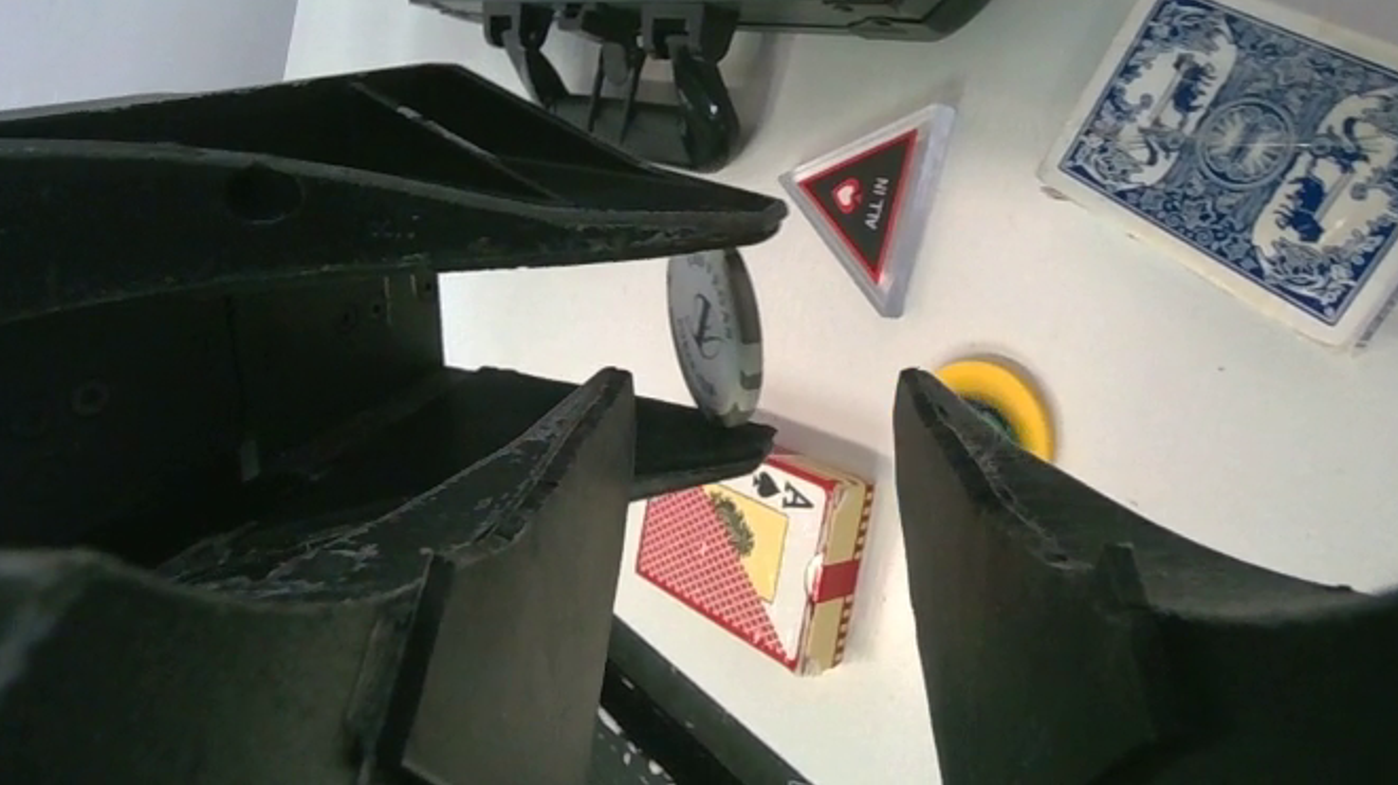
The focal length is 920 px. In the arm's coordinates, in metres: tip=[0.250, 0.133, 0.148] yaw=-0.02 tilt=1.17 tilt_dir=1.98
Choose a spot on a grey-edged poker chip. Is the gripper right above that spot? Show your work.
Grey-edged poker chip: at (711, 301)
Where the gripper would land: (1127, 381)
Offset right in the picture ≈ -0.018 m
Offset up in the picture ≈ 0.015 m
Picture right, in the arm's axes = (cos(yaw), sin(yaw)) = (cos(-0.02), sin(-0.02)) = (1.000, -0.020)
Picture up, in the arm's axes = (-sin(yaw), cos(yaw)) = (0.020, 1.000)
Move = offset right × picture right + offset up × picture up = -0.018 × (1.000, -0.020) + 0.015 × (0.020, 1.000) = (-0.018, 0.015) m
New position = tip + move = (0.250, 0.133) + (-0.018, 0.015) = (0.232, 0.148) m
Length of the move = √((-0.018)² + 0.015²) = 0.023 m
Lined up (within 0.02 m)? 0.023 ≥ 0.02, so no
